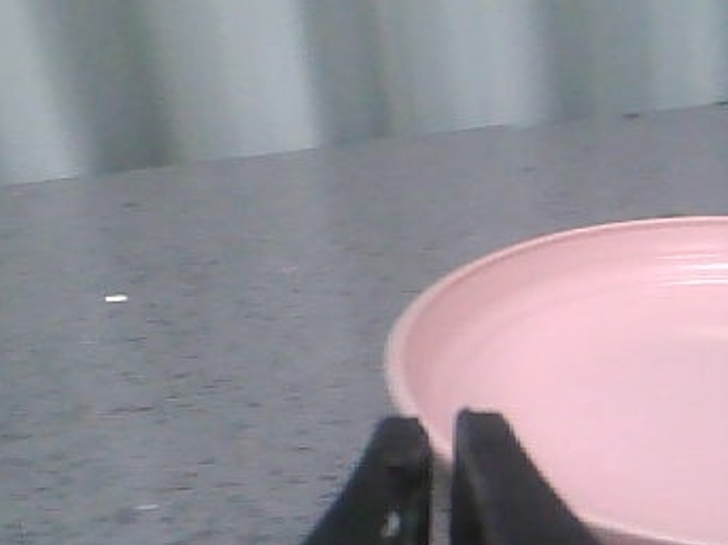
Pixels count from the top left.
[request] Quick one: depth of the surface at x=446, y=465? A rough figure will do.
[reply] about 10cm
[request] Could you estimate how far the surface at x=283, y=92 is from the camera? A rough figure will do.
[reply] about 65cm
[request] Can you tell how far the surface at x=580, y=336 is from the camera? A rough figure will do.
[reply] about 36cm
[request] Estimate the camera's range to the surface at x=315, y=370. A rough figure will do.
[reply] about 37cm
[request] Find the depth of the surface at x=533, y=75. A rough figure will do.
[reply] about 66cm
